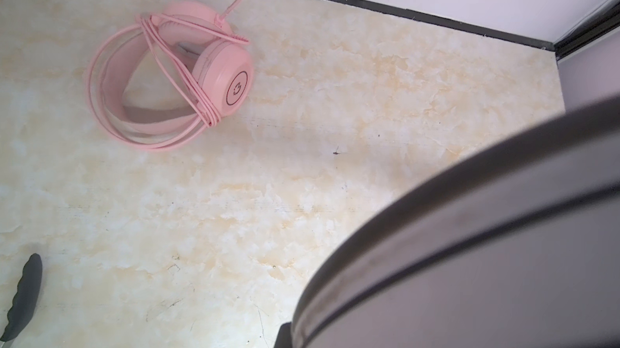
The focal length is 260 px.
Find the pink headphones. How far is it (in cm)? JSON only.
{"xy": [191, 33], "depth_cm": 34.6}
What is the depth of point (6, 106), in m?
0.36
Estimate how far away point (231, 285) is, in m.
0.39
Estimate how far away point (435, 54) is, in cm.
55.3
